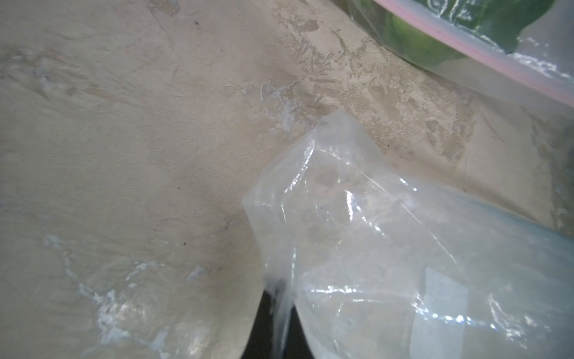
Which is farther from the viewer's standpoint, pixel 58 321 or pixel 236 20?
pixel 236 20

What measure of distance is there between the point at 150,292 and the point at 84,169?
0.245 feet

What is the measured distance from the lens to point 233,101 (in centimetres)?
14.0

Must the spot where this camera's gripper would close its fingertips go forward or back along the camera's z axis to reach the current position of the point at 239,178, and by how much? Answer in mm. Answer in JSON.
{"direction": "forward", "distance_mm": 39}

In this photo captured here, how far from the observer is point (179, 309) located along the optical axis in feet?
0.38

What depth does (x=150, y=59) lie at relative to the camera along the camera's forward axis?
12.9 centimetres

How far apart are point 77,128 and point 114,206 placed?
47mm

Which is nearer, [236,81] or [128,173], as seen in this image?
[128,173]

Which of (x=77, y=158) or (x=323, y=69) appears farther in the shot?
(x=323, y=69)

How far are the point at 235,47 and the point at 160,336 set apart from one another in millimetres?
177

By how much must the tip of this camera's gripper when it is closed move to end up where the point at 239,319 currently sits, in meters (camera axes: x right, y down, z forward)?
(-0.024, 0.033, 0.028)

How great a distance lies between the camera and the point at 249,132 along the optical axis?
140mm

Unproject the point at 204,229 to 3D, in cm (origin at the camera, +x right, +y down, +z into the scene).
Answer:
(-4.6, 3.2, 12.5)

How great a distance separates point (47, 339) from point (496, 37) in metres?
0.30

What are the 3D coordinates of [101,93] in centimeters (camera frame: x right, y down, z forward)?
(-10.5, -4.5, 12.0)

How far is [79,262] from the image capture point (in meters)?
0.11

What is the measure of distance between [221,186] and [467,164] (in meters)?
0.23

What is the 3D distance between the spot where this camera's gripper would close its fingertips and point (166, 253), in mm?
69

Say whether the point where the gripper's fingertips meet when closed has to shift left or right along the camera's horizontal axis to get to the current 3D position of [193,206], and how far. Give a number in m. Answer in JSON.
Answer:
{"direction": "left", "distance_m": 0.052}

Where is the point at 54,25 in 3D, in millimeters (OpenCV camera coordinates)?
(-131, -82, 118)

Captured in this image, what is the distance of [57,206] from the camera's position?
10.7 centimetres

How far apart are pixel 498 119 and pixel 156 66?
12.89 inches

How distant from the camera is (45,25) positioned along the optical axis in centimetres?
11.7

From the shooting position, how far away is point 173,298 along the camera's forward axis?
116 mm

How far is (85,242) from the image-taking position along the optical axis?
10.8 cm
